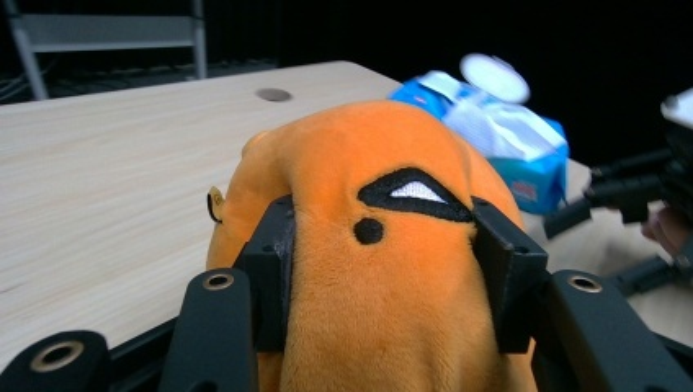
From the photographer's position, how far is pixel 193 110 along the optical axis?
0.42 meters

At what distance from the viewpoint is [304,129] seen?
0.10 meters

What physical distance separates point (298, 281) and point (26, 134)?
389 millimetres

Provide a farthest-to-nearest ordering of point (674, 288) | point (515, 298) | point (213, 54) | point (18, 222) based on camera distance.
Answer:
point (213, 54) > point (674, 288) > point (18, 222) > point (515, 298)

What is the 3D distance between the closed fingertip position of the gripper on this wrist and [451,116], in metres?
0.28

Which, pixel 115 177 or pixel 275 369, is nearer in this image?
pixel 275 369

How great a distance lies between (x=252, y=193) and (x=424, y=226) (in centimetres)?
5.9

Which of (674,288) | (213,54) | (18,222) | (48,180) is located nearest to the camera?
(18,222)

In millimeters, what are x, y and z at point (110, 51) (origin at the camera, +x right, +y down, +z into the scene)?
(-1324, -814, 1973)

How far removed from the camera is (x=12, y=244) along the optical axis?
0.23 meters

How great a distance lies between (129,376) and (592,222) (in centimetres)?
43.3

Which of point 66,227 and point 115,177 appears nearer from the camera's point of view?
point 66,227

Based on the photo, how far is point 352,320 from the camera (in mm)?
73

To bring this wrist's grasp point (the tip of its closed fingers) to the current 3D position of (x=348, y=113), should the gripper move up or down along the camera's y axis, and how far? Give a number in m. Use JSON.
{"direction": "up", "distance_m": 0.031}

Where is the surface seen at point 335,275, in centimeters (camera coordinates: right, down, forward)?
(-0.2, 1.7, 7.8)

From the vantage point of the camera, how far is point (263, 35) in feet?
7.28

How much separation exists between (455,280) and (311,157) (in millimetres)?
47

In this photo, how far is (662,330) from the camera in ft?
0.88

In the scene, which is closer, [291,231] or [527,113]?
[291,231]

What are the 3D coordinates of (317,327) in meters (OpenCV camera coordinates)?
(-0.006, 0.027, 0.073)

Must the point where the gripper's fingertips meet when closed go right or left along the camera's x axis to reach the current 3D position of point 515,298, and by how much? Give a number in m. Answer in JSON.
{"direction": "right", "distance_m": 0.026}

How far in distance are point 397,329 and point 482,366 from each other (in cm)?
1.9

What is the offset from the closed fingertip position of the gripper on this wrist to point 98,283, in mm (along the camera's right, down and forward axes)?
(-163, 47, 105)

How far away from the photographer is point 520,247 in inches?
2.89

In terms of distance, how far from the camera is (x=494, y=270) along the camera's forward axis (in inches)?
3.03

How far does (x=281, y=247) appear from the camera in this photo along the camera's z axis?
0.07m
